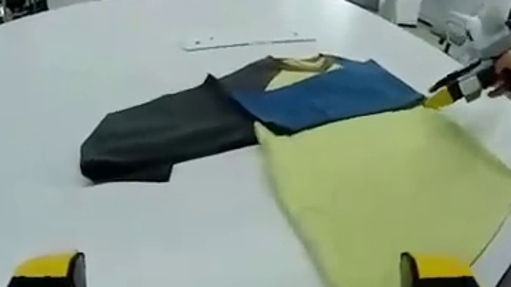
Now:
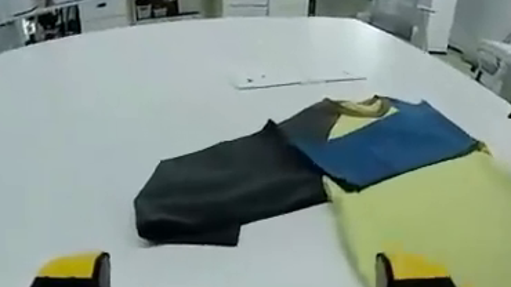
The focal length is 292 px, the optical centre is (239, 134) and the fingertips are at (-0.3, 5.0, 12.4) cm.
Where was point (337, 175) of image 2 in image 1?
[267, 120]
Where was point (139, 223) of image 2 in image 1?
[83, 164]
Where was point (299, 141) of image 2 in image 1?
[236, 92]
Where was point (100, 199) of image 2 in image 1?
[53, 151]
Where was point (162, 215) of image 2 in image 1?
[103, 157]
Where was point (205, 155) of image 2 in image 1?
[147, 107]
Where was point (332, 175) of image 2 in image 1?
[263, 121]
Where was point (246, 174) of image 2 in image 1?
[183, 121]
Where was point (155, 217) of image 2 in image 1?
[97, 158]
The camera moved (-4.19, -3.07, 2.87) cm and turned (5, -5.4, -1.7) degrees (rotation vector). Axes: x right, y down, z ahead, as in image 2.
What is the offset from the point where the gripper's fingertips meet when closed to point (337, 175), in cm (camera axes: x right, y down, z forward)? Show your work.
In image 1: (267, 120)
Lens distortion: too large to triangulate
Depth ≈ 31.4 cm
Right of the camera ≈ 11.0 cm
Down from the camera ≈ 4.6 cm
Offset = (right, down, depth) - fingertips = (11.0, 4.6, 31.4) - (-0.3, 5.0, 12.4) = (11.3, -0.4, 19.0) cm
If I closed now, would that point be between the fingertips? no
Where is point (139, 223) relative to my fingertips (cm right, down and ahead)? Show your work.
In image 1: (83, 164)
Lens distortion: too large to triangulate
Depth ≈ 24.6 cm
Right of the camera ≈ -9.2 cm
Down from the camera ≈ 8.1 cm
Offset = (right, down, depth) - fingertips = (-9.2, 8.1, 24.6) - (-0.3, 5.0, 12.4) = (-8.9, 3.1, 12.2) cm
If I closed now, would that point be between the fingertips? no
